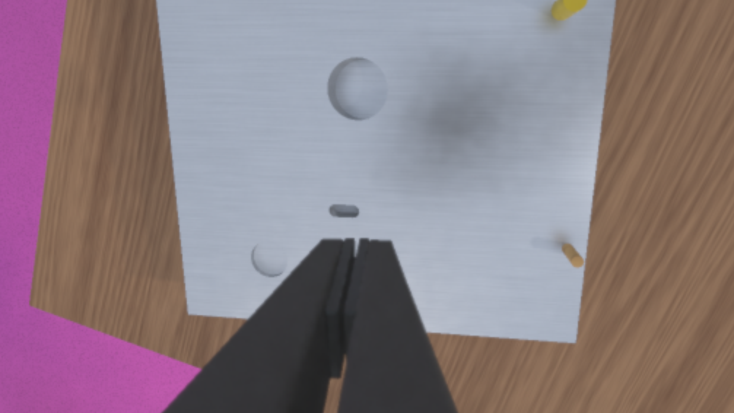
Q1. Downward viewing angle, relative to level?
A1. 71°

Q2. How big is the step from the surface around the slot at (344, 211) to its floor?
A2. 1cm

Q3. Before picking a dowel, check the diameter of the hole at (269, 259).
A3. 2cm

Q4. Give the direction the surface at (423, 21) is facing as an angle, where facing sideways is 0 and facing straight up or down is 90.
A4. 90°

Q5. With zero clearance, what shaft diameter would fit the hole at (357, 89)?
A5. 3cm

